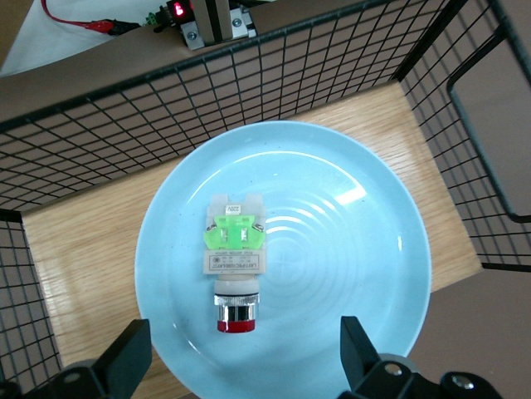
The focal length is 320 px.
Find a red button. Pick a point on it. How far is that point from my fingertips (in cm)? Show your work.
Where the fingertips would meet: pixel (247, 325), depth ≈ 16.4 cm
Red button: pixel (224, 326), depth ≈ 19.2 cm
Forward = object depth - fingertip depth = 19.2 - 16.4 = 2.8 cm
Right of the fingertips ≈ -1.6 cm
Down from the fingertips ≈ 1.1 cm
Distance = sqrt(forward^2 + right^2 + down^2) = sqrt(2.8^2 + (-1.6)^2 + 1.1^2) = 3.4 cm
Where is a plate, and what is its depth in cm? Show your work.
Pixel: (349, 249)
Edges: (135, 260), (430, 260)
Size in the image = 430 - 135 = 295 px
Real size ≈ 18.6 cm
Depth = focal length * real size / size in the image = 320 * 18.6 / 295 = 20.2 cm
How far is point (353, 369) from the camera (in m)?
0.126
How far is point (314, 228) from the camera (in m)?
0.221
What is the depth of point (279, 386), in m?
0.199
